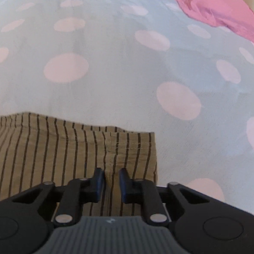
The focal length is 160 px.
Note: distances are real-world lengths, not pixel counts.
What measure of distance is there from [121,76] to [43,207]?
201 mm

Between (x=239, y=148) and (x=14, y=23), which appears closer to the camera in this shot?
(x=239, y=148)

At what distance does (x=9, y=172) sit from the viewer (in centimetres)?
13.5

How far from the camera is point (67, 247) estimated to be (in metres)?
0.04

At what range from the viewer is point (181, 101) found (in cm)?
22.4

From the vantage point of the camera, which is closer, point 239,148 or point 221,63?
point 239,148

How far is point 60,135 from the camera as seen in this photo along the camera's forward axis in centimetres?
17.1

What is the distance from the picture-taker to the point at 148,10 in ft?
1.13

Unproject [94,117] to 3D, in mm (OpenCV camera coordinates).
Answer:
(-39, -11, 194)

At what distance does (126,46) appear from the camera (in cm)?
25.9

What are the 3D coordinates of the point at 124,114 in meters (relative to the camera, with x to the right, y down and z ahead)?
(-0.003, -0.015, 0.201)

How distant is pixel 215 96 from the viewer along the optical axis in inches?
9.51

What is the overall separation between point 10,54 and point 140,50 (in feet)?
0.81

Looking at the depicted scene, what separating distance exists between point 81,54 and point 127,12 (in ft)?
0.65

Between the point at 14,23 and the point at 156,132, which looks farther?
the point at 14,23

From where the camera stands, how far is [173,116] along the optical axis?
0.691 ft

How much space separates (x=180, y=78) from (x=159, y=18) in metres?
0.21
